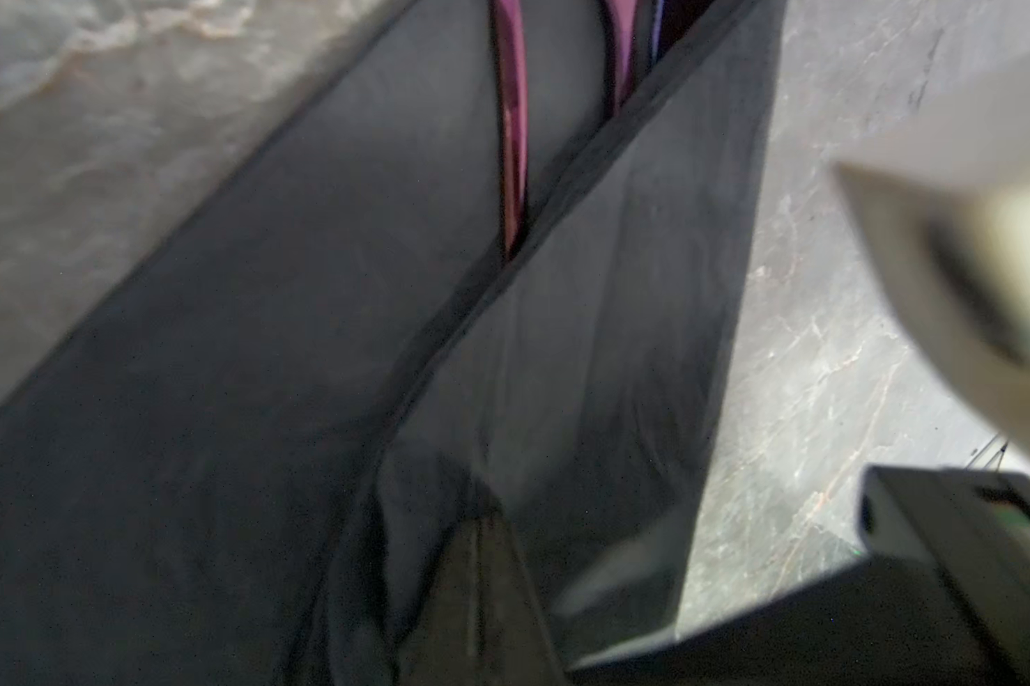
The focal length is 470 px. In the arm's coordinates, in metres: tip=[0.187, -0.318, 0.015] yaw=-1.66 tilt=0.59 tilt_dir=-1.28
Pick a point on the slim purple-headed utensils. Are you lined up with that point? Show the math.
Slim purple-headed utensils: pixel (509, 53)
Going straight down, the gripper lands at: (465, 554)
Offset right in the picture ≈ 0.008 m
Offset up in the picture ≈ 0.087 m
Picture right, in the arm's axes = (cos(yaw), sin(yaw)) = (cos(-1.66), sin(-1.66)) = (-0.089, -0.996)
Picture up, in the arm's axes = (-sin(yaw), cos(yaw)) = (0.996, -0.089)
Move = offset right × picture right + offset up × picture up = 0.008 × (-0.089, -0.996) + 0.087 × (0.996, -0.089) = (0.086, -0.016) m
New position = tip + move = (0.187, -0.318) + (0.086, -0.016) = (0.273, -0.334) m
Length of the move = √(0.086² + (-0.016)²) = 0.087 m
Lined up (within 0.02 m)? 0.087 ≥ 0.02, so no
